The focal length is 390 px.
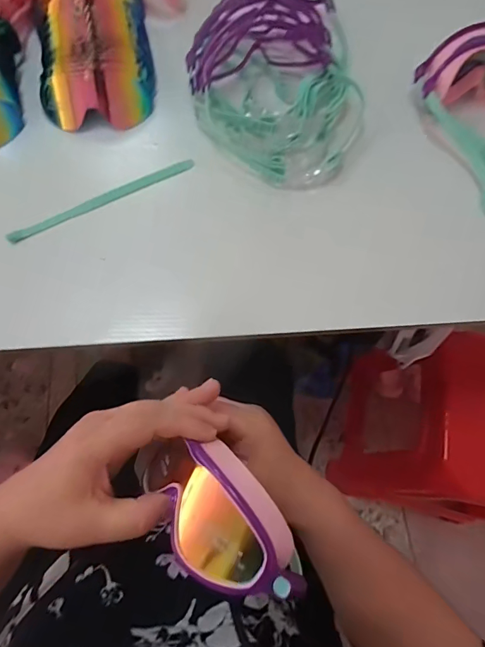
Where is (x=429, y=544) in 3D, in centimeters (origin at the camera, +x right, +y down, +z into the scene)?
(46.5, 55.3, 103.4)

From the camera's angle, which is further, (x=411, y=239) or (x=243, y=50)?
(x=411, y=239)

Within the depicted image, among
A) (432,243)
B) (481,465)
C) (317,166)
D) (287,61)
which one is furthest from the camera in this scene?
(432,243)

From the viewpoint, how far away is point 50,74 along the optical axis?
433mm

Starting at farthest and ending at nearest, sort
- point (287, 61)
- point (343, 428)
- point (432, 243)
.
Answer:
point (343, 428) > point (432, 243) > point (287, 61)

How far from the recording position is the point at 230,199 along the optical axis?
36.51 inches

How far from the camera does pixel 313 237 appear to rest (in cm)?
96.3

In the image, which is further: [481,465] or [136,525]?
[481,465]

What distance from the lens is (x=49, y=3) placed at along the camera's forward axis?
45.6 cm

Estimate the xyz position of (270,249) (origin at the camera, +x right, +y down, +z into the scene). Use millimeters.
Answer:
(68, -187, 981)

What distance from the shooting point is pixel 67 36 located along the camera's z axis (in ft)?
1.47

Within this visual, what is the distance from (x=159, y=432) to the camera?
250mm

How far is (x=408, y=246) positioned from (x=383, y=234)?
0.06 m

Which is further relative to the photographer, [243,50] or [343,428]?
[343,428]

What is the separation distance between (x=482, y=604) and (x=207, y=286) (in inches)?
39.79

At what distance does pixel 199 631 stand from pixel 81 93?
55.5 cm

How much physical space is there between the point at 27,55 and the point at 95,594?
0.61m

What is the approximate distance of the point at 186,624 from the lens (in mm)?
323

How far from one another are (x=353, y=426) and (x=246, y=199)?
2.104ft

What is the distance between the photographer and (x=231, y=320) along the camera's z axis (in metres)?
1.07

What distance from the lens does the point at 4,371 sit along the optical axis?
109.7 cm

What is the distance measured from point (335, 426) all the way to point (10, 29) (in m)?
1.02

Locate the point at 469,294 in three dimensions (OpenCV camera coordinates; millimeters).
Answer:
(517, -68, 923)
